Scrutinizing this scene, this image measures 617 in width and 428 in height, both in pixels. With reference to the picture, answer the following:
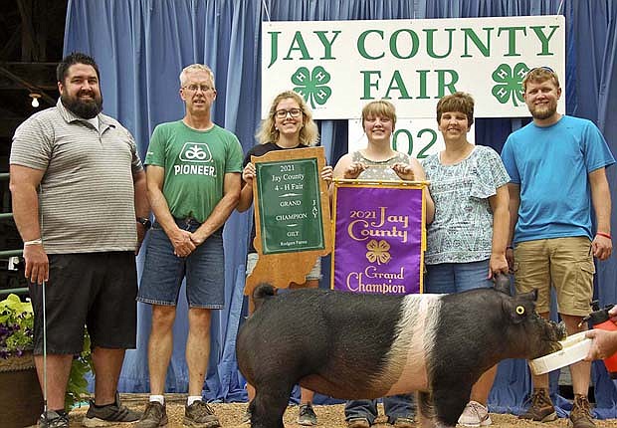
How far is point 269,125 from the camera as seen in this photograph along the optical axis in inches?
165

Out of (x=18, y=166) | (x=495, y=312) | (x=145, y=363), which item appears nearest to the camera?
(x=495, y=312)

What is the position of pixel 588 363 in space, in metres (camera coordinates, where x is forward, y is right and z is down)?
(4.24, 1.61, 0.86)

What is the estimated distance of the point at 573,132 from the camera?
13.9ft

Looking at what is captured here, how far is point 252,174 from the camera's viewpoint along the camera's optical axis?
393cm

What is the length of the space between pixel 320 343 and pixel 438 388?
48cm

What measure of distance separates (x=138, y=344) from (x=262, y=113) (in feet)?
5.97

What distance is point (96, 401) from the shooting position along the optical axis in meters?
4.13

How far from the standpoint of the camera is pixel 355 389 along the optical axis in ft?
9.46

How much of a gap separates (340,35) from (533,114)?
149cm

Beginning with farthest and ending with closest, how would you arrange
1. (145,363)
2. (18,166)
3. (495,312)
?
(145,363)
(18,166)
(495,312)

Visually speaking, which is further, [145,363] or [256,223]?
[145,363]

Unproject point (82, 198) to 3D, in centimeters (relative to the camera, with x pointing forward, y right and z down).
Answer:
(379, -116, -8)

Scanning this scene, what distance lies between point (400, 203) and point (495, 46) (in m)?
1.65

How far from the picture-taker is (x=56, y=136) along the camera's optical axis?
375 centimetres

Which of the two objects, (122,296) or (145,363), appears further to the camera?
(145,363)

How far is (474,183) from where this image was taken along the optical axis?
399cm

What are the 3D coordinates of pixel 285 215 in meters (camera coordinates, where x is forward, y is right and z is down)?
(3.93, -0.12, 0.01)

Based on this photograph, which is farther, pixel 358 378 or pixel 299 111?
pixel 299 111

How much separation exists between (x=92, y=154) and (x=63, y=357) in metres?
1.05

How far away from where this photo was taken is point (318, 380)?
2.87 m

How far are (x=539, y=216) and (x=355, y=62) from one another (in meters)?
1.67

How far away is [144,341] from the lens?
16.9 ft
